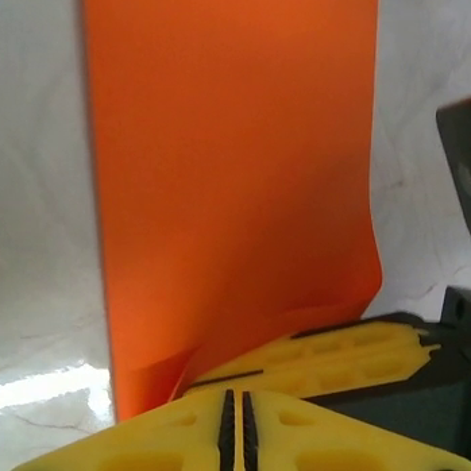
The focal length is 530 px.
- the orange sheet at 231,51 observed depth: 130 mm
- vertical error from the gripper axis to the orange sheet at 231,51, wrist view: up 52 mm
